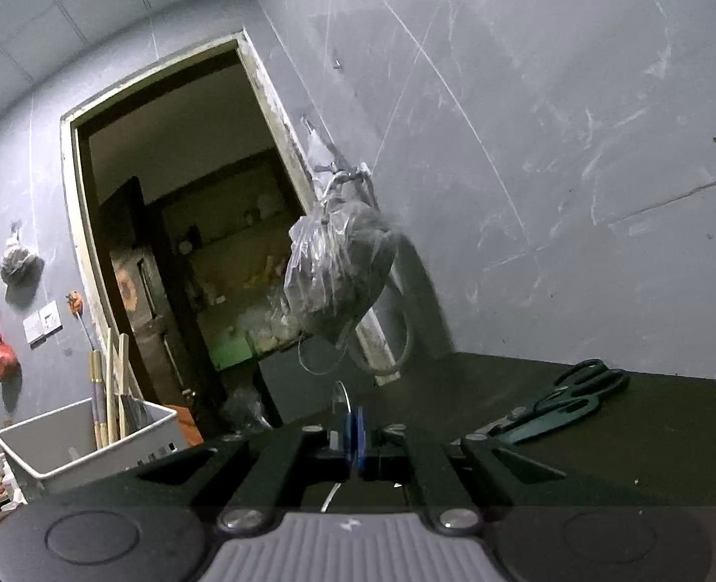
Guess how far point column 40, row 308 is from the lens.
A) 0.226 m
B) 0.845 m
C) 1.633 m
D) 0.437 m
B

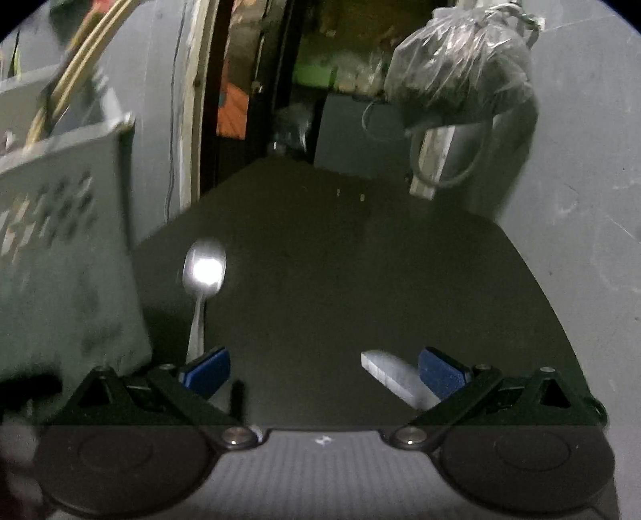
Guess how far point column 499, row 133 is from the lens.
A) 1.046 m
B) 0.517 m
B

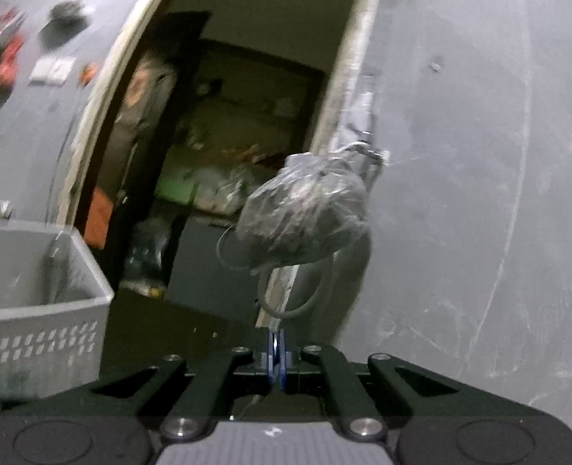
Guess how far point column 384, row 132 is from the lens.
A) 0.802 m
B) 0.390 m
A

